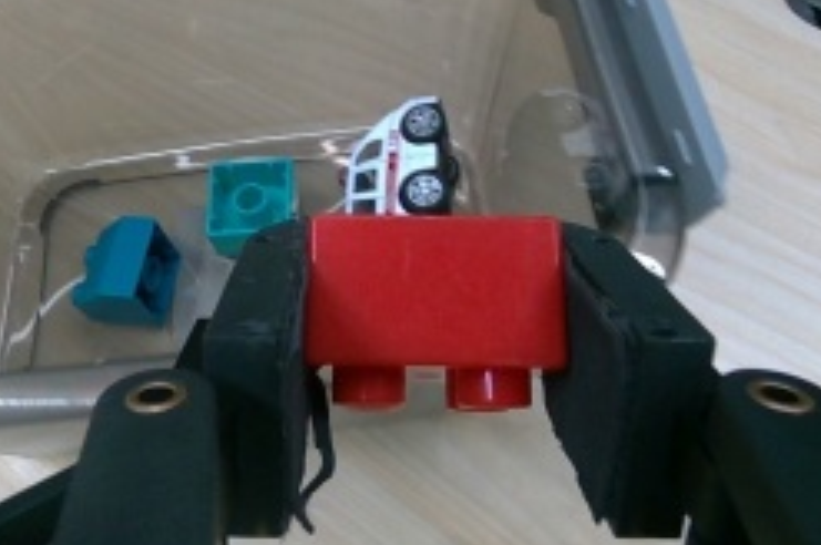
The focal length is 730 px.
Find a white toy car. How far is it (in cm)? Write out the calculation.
Position in the image: (403, 171)
Edge pixels: (353, 156), (453, 156)
Size in pixels = 453 - 353 = 100 px
Physical size ≈ 3.7 cm
Depth = focal length * physical size / size in pixels = 730 * 3.7 / 100 = 27.0 cm
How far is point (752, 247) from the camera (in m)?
0.285
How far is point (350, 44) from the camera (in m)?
0.283
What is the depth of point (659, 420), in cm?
7.0
